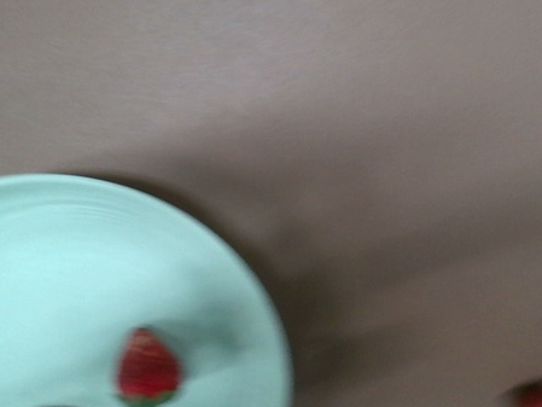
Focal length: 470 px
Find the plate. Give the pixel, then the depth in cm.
5,262, 22 cm

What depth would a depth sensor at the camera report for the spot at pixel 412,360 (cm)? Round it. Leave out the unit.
24

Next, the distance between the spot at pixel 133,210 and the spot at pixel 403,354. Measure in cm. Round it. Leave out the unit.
15

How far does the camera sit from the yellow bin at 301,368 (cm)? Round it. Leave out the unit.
No yellow bin in view

